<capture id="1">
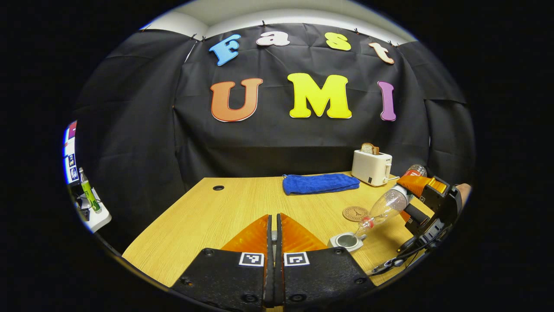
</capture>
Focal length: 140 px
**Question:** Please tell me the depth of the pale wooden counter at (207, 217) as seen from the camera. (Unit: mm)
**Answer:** Roughly 341 millimeters.

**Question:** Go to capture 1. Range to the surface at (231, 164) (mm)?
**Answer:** Roughly 708 millimeters.

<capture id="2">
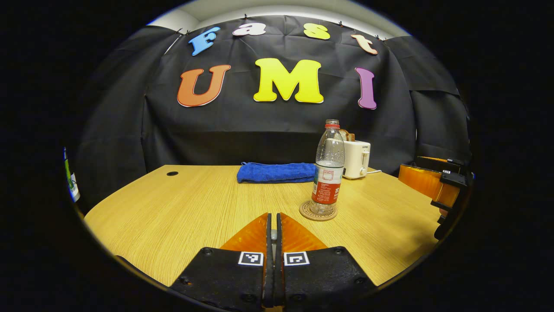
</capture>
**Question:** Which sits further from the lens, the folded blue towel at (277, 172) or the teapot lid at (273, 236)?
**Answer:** The folded blue towel.

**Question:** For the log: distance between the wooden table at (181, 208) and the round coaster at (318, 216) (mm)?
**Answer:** Roughly 308 millimeters.

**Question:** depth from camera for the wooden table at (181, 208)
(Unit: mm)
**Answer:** Roughly 249 millimeters.

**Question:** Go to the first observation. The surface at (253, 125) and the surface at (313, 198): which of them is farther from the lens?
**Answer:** The surface at (253, 125).

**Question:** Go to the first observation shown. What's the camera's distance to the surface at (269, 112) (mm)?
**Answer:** Roughly 663 millimeters.

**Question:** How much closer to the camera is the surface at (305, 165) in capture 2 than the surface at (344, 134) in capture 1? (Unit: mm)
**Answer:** 105 millimeters.

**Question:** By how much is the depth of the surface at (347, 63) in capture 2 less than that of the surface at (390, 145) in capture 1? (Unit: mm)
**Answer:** 100 millimeters.

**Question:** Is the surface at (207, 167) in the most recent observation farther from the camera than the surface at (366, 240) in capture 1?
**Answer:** Yes.

